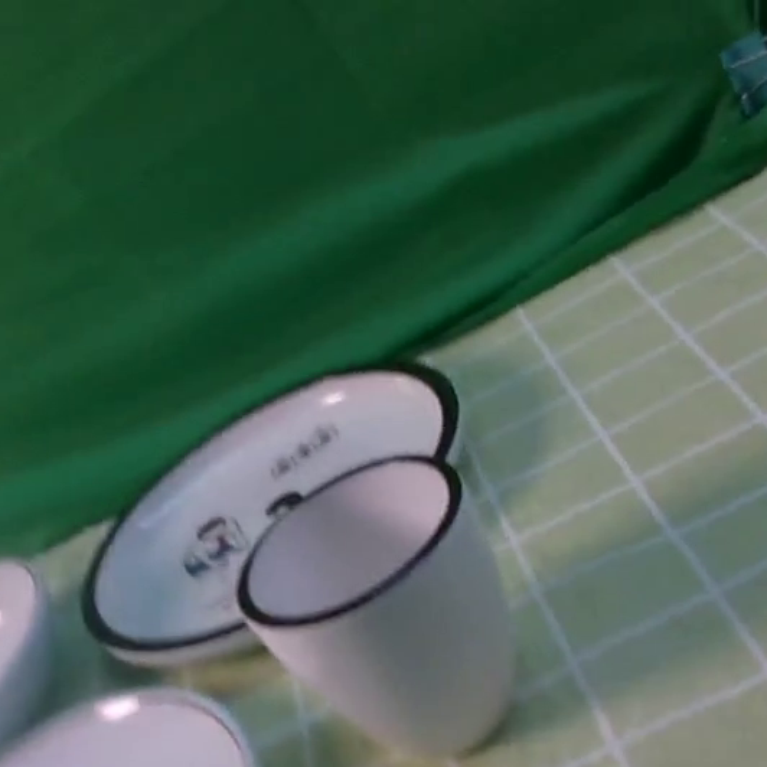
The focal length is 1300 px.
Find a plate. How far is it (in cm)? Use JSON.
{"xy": [375, 413], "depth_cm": 61.4}
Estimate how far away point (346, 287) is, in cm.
64.6
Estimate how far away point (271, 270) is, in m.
0.639
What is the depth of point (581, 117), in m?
0.605
